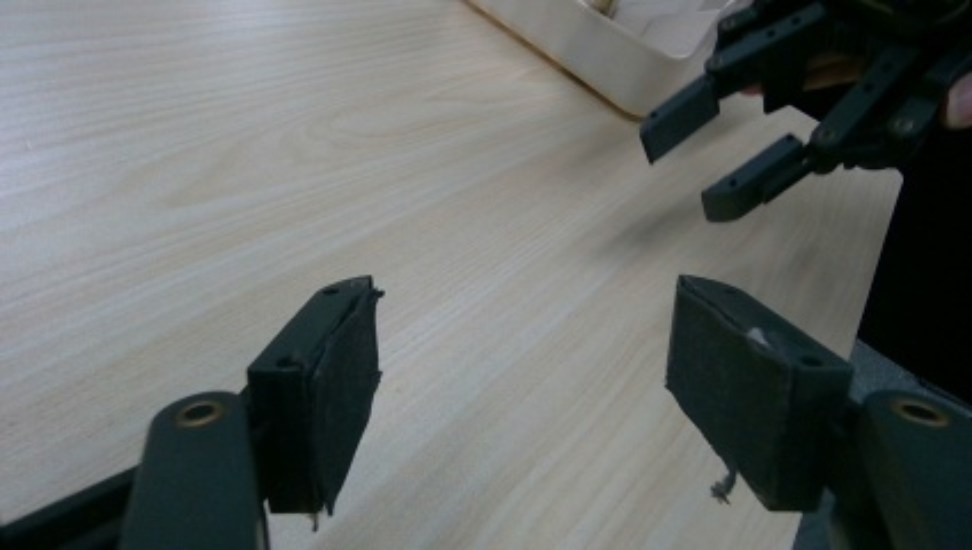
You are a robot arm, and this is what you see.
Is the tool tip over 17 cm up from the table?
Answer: No.
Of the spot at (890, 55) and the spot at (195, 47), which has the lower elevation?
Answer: The spot at (195, 47).
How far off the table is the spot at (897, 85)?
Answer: Approx. 11 cm.
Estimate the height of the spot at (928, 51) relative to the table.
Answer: Approx. 12 cm.
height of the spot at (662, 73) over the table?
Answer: Approx. 4 cm.
